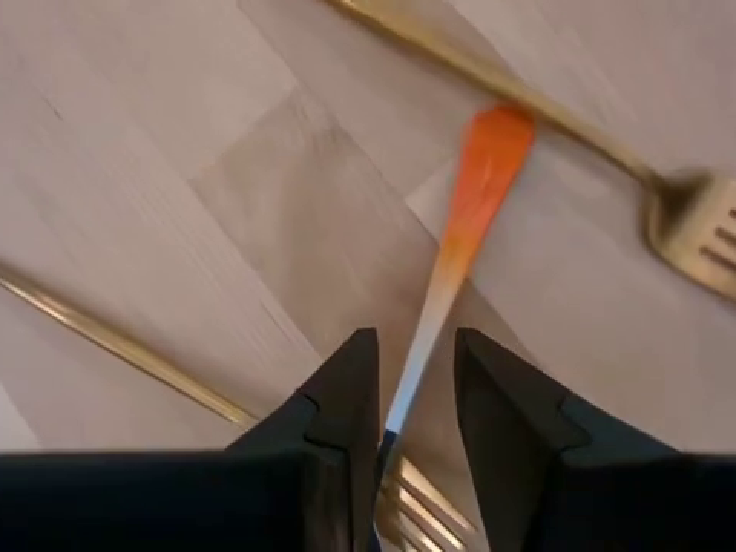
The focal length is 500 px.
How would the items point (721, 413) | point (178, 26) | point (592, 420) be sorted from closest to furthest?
point (592, 420), point (721, 413), point (178, 26)

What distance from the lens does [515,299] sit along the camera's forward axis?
138 mm

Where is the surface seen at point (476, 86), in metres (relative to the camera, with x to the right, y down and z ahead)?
(0.031, -0.054, 0.142)

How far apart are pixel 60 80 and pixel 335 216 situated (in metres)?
0.107

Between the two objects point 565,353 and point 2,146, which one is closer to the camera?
point 565,353

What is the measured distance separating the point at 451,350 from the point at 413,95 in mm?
75

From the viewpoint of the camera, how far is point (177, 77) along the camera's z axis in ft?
0.517

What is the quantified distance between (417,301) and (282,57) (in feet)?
0.279

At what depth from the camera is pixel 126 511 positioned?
0.116 feet

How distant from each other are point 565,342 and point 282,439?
0.099 meters

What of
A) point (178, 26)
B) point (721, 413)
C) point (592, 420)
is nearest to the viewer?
point (592, 420)

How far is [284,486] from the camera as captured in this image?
0.113 feet

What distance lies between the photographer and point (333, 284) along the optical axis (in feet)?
0.482

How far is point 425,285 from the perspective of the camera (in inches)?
5.60

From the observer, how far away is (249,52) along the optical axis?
0.504 feet

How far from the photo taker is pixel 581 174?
136mm

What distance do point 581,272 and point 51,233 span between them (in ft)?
0.547

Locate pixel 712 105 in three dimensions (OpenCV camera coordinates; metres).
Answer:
(0.092, -0.046, 0.131)

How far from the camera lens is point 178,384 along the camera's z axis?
0.501 feet

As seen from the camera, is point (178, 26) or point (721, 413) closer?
point (721, 413)

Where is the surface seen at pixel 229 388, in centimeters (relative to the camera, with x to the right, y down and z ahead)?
(-4.2, 3.4, 15.1)

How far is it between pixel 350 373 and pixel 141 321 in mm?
103

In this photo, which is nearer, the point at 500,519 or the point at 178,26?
the point at 500,519
